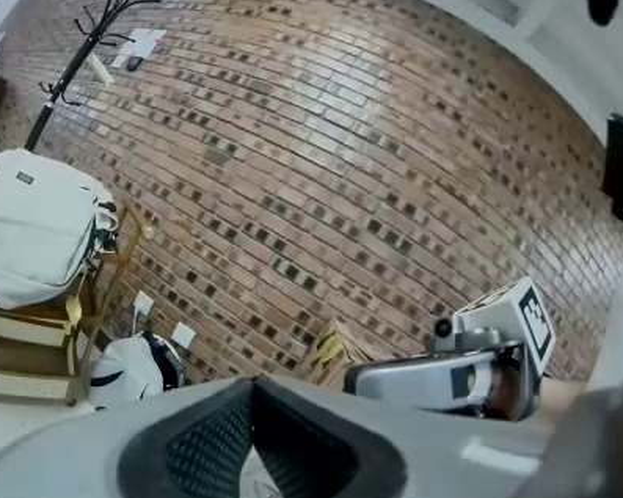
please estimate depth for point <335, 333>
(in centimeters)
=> About 68.1 cm.
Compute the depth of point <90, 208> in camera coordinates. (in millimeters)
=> About 429 mm.
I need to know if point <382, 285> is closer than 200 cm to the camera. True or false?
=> True.
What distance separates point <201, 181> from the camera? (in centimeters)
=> About 88.2 cm.
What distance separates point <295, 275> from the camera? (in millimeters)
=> About 872 mm.
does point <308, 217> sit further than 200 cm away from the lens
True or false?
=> False.
